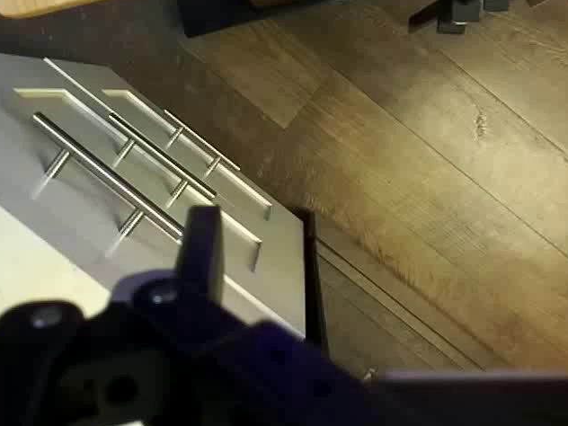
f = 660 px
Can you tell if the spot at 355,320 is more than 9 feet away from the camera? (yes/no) No
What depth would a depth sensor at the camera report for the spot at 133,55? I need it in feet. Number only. 4.1
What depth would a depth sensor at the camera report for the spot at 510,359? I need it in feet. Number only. 4.5
